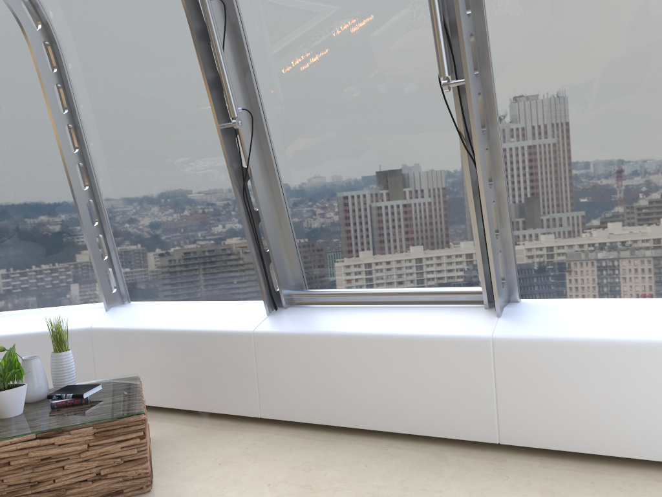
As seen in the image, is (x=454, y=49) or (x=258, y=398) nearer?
(x=454, y=49)

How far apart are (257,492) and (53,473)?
38.7 inches

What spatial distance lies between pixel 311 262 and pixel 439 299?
97 cm

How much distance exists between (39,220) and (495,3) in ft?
12.5

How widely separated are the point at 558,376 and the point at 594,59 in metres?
1.58

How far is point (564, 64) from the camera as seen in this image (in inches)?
114

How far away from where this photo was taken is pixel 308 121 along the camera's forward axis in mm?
3612

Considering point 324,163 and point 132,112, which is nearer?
point 324,163

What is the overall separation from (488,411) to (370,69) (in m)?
2.02

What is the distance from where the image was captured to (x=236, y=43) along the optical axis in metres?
3.58

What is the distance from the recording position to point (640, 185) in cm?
294

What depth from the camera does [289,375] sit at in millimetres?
3636

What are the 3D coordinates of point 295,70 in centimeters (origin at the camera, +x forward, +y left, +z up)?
(352, 22, 109)

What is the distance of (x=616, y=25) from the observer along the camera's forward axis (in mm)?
2736

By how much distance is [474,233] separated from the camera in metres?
3.18

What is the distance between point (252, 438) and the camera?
11.7 feet

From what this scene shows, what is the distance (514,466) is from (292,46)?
2661 millimetres

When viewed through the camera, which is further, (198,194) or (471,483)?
(198,194)

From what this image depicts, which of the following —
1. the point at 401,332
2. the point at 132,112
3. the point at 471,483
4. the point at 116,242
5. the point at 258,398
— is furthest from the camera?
the point at 116,242

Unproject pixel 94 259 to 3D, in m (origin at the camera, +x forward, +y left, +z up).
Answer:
(4.56, 1.88, -0.08)

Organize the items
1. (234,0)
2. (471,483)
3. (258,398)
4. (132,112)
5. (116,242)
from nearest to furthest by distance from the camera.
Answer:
(471,483)
(234,0)
(258,398)
(132,112)
(116,242)

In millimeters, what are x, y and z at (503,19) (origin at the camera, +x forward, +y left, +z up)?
(2930, -884, 1171)

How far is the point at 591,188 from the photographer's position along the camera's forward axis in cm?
305
